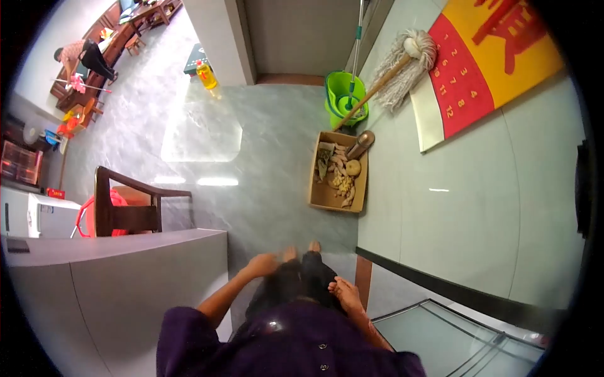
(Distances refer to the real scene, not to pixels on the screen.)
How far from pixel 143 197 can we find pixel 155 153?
0.729 meters

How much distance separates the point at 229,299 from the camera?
15.96 inches

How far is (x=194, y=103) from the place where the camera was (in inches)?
56.58

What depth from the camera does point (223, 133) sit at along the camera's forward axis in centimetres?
141.0

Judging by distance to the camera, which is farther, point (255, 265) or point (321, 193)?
point (321, 193)

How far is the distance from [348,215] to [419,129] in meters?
0.820

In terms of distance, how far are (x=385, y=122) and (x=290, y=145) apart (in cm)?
68.7

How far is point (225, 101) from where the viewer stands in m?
1.458

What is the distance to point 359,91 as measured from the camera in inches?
44.23

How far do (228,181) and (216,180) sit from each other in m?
0.095

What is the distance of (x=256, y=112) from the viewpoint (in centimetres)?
145.9

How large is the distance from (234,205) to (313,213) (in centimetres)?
54.5

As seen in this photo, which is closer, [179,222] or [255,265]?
[255,265]

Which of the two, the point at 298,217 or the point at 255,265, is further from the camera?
the point at 298,217

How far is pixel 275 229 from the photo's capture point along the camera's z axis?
50.00 inches

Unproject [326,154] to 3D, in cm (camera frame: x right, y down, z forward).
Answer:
(22.8, -23.8, 133.6)

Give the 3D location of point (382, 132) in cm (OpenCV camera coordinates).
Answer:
(53.2, -33.9, 105.5)

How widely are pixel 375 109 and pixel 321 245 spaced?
3.147 ft

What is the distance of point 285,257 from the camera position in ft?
3.963

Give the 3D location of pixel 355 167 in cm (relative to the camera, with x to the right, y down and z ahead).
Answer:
(42.4, -14.7, 128.8)

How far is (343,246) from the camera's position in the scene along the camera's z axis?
128.5 cm
